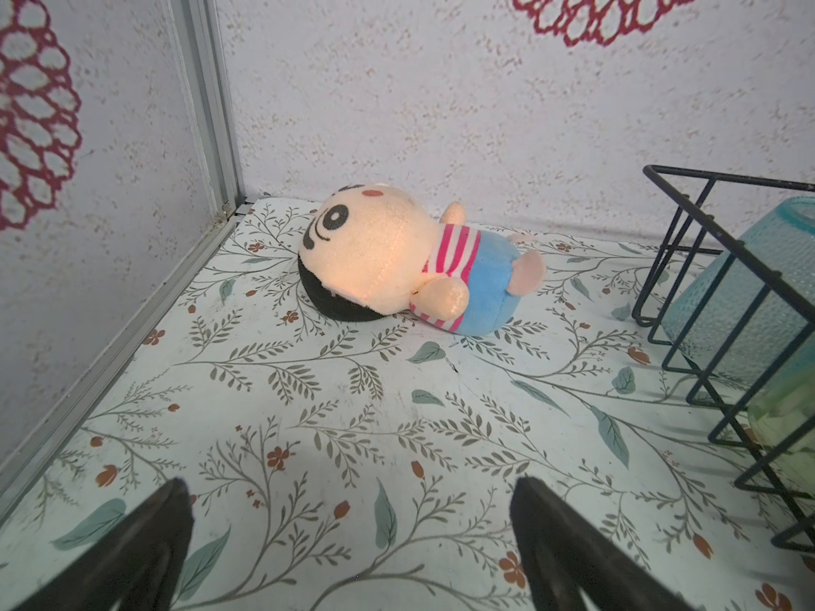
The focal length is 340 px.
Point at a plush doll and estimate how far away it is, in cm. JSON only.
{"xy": [383, 261], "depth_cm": 22.8}
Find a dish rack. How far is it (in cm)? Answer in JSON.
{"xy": [672, 247], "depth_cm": 27.3}
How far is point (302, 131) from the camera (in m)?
0.423
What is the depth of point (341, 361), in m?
0.261
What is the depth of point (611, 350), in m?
0.281
